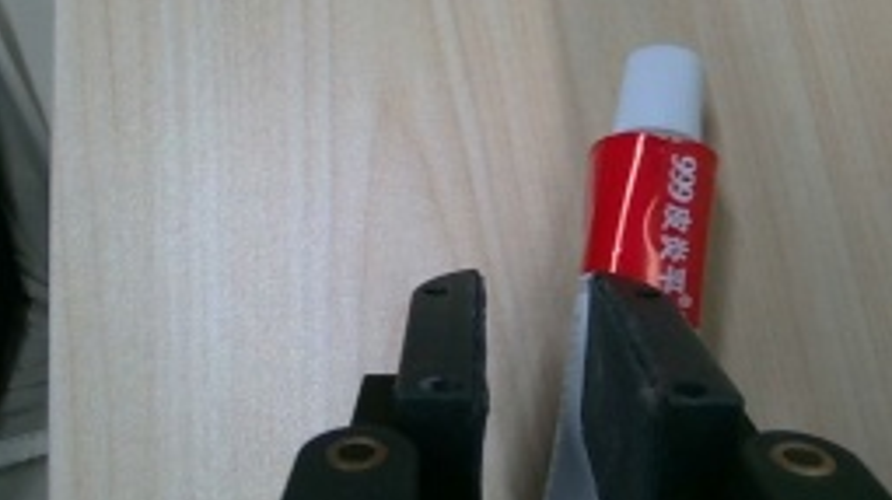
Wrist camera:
[request] Do you know how wide the white ribbed cap is? Measure in m. Answer in JSON.
[reply] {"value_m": 0.013}
